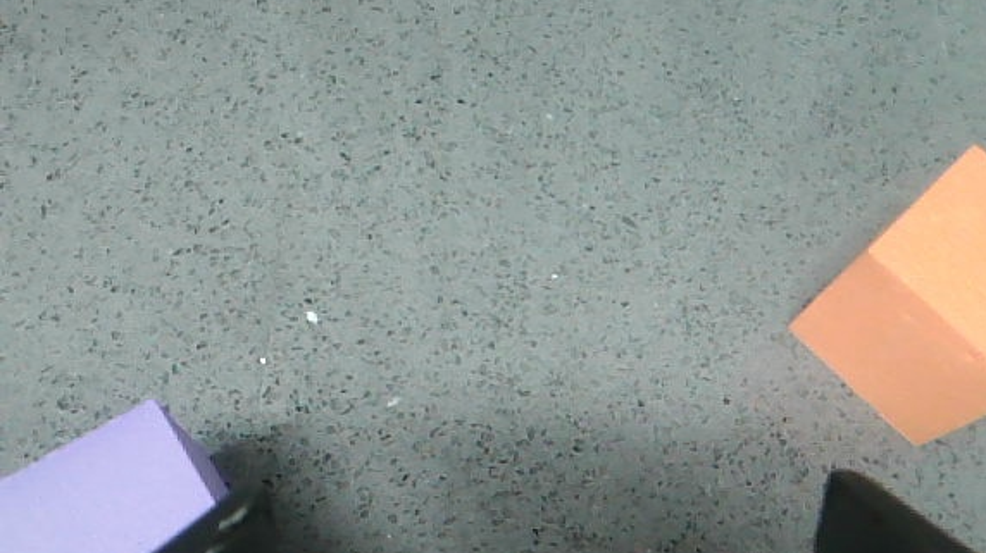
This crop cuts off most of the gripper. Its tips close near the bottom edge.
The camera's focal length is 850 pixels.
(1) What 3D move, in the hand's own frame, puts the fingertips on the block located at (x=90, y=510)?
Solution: 10.6 centimetres left; 3.9 centimetres down; 6.7 centimetres forward
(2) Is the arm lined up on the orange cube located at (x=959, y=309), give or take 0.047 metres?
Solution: No
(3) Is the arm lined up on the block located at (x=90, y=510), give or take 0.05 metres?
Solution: No
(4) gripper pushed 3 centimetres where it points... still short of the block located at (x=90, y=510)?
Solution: Yes
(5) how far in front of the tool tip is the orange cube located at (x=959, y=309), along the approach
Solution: 13.4 centimetres
